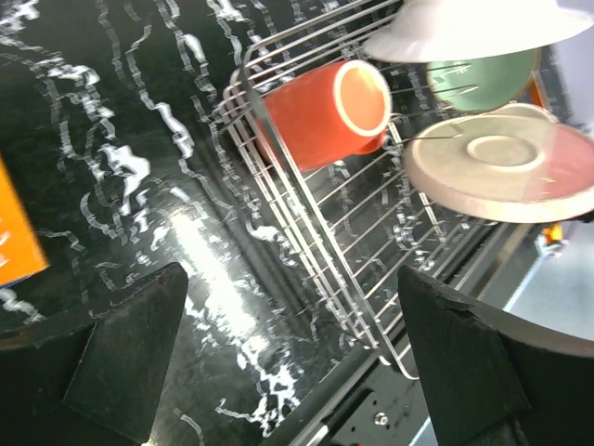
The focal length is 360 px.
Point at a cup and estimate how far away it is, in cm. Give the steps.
Position in the image: (330, 113)
Endpoints: (318, 68), (345, 157)
Apparent size = √((345 - 318)² + (157 - 68)²) = 93 px
Actual size ≈ 7.1 cm
Depth = focal length × actual size / apparent size = 360 × 7.1 / 93 = 27.5 cm
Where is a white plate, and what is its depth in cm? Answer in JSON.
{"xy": [430, 30], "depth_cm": 32.4}
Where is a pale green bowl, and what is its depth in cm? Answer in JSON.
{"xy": [492, 81], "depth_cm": 44.8}
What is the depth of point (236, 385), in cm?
34.5
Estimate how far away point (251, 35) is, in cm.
37.1
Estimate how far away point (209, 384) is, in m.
0.331
